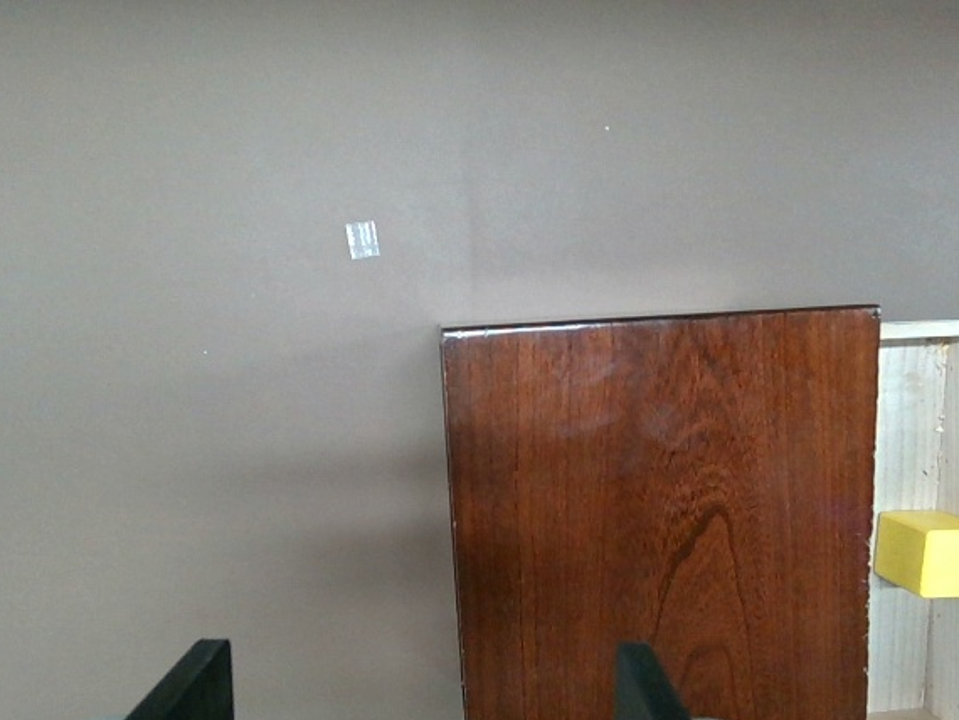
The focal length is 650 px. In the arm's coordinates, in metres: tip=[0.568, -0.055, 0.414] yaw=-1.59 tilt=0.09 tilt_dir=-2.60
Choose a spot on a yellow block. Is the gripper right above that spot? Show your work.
Yellow block: pixel (929, 550)
Going straight down, the gripper lands at: (431, 403)
Offset right in the image ~ 0.342 m
Offset up in the image ~ -0.085 m
Image right, in the arm's axes = (cos(yaw), sin(yaw)) = (cos(-1.59), sin(-1.59)) = (-0.019, -1.000)
Image up, in the arm's axes = (-sin(yaw), cos(yaw)) = (1.000, -0.019)
Move = offset right * image right + offset up * image up = 0.342 * (-0.019, -1.000) + (-0.085) * (1.000, -0.019) = (-0.091, -0.340) m
Goal = tip + move = (0.568, -0.055) + (-0.091, -0.340) = (0.477, -0.395) m
Length of the move = sqrt((-0.091)**2 + (-0.340)**2) = 0.352 m
Lined up (within 0.02 m)? 0.352 >= 0.02, so no
